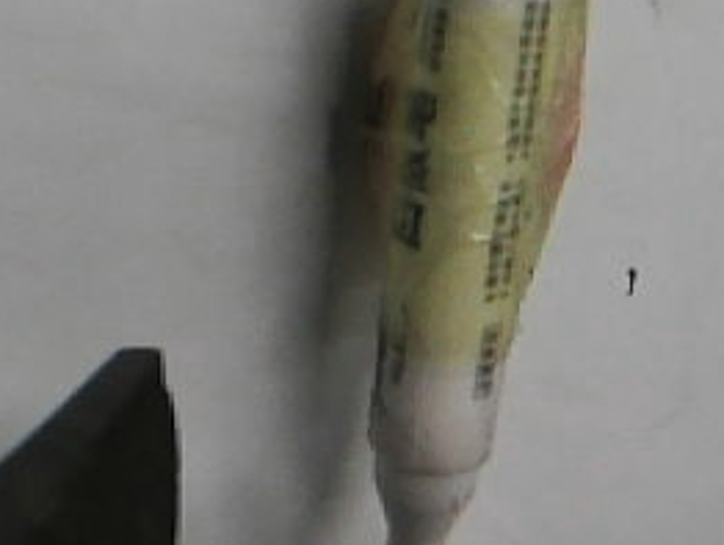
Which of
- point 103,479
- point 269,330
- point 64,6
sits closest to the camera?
point 103,479

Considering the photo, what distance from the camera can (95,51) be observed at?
0.506 ft

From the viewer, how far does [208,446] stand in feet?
0.58

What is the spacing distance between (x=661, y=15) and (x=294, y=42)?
5.1 centimetres

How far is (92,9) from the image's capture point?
0.15 metres

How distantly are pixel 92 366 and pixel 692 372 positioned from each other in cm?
8.6

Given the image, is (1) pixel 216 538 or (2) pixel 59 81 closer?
(2) pixel 59 81

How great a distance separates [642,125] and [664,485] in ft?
0.18

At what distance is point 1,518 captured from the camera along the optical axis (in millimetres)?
89

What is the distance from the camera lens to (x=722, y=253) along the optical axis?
0.637 feet

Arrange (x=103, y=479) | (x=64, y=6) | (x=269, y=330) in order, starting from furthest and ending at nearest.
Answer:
1. (x=269, y=330)
2. (x=64, y=6)
3. (x=103, y=479)

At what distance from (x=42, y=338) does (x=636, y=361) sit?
0.08 metres

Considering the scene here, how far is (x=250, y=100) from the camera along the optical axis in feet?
0.53

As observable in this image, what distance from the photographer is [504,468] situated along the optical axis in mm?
195

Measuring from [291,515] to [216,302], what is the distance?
0.03 meters

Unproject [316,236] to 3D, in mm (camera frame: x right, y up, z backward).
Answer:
(-6, 5, -172)

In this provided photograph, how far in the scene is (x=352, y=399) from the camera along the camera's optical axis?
0.600ft

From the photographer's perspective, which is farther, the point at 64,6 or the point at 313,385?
the point at 313,385

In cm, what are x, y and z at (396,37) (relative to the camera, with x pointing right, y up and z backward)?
(0.4, 2.7, -15.8)

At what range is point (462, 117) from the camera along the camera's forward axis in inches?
5.85

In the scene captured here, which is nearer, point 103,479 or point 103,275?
point 103,479

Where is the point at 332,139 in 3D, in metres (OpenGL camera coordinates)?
(-0.004, 0.016, -0.168)
